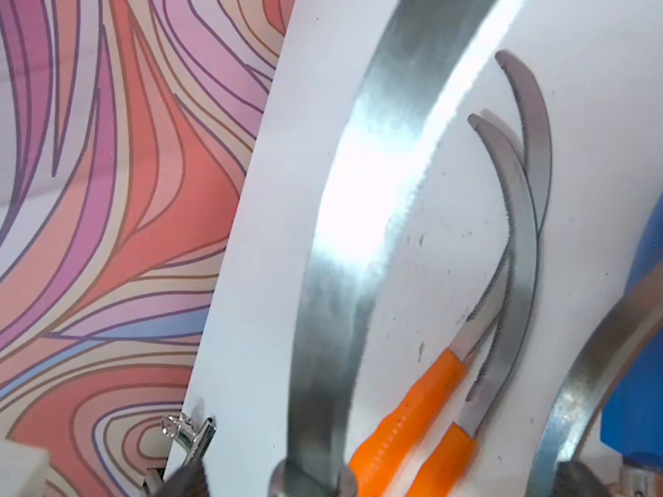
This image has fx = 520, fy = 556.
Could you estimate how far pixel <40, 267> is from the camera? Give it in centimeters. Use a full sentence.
Pixel <40, 267> appears at a camera distance of 54.3 centimeters.

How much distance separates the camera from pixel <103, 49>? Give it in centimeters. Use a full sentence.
The camera is separated from pixel <103, 49> by 53.4 centimeters.

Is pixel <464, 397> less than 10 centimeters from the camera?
No

